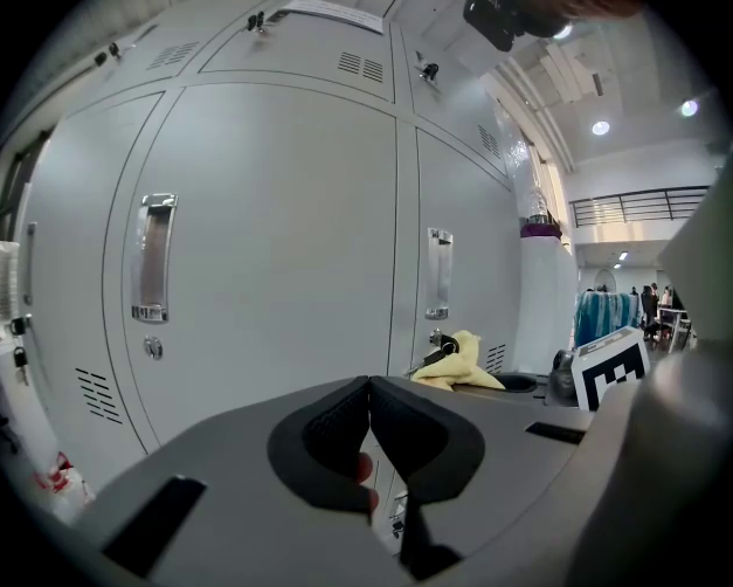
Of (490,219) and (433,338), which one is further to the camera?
(490,219)

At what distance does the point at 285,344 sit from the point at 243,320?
0.130 feet

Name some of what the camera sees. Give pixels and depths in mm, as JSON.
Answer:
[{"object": "bunched yellow cloth", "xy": [458, 360], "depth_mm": 166}]

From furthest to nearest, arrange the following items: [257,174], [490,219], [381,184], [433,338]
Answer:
1. [490,219]
2. [433,338]
3. [381,184]
4. [257,174]

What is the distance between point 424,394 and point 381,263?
0.121 m

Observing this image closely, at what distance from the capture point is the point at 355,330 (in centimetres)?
16.4

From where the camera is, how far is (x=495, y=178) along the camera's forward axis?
0.844 feet

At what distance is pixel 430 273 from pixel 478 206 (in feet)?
0.511

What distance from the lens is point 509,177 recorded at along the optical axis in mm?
285

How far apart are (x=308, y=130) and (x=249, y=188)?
0.083 metres

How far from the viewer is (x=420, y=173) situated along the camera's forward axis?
183 millimetres

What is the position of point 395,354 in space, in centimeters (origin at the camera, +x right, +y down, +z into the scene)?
(3.2, 6.7, 18.4)

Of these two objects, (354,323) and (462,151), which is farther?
(462,151)

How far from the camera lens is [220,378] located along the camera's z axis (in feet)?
0.383

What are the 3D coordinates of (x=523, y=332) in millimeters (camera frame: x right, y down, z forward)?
(353, 89, 318)

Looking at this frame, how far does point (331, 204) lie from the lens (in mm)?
146

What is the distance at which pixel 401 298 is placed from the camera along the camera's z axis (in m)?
0.182

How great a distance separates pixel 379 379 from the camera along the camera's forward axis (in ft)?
0.332
